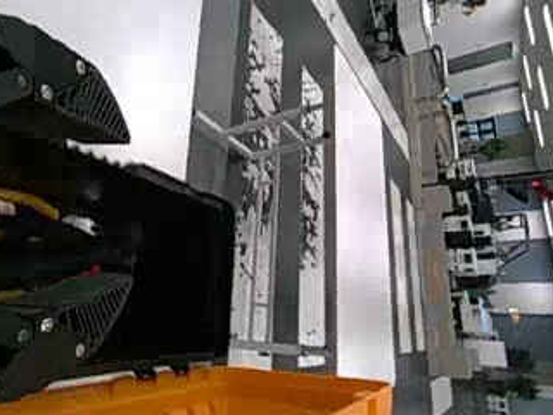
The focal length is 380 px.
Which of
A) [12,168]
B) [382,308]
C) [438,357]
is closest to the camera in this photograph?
[12,168]

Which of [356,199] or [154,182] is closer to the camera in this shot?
[154,182]

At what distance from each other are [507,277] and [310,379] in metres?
12.15

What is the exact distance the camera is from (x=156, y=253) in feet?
1.58

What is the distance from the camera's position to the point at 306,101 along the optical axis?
2926 mm

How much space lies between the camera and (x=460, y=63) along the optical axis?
9075 mm

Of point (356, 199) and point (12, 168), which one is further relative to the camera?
point (356, 199)

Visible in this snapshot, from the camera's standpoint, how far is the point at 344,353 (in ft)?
3.59

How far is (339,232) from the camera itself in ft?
3.87

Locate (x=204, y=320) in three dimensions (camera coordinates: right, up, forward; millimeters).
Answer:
(-81, -128, 420)

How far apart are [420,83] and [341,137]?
670.8 centimetres

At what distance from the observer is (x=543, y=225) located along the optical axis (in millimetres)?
10112

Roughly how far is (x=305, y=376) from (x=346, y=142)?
42.92 inches

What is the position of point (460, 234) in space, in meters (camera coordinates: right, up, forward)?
(3.924, -0.573, 8.252)

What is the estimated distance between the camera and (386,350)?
1.44m

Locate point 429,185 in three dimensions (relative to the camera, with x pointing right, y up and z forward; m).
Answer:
(2.609, 0.372, 6.585)

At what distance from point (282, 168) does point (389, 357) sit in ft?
4.50

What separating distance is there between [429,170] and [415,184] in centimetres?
74.7

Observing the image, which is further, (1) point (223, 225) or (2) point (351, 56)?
(2) point (351, 56)

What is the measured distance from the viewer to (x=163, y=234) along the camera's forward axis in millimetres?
482

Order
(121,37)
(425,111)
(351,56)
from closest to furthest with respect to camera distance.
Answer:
1. (121,37)
2. (351,56)
3. (425,111)

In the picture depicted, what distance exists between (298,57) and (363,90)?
1.42m

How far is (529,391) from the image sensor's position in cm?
1039.5
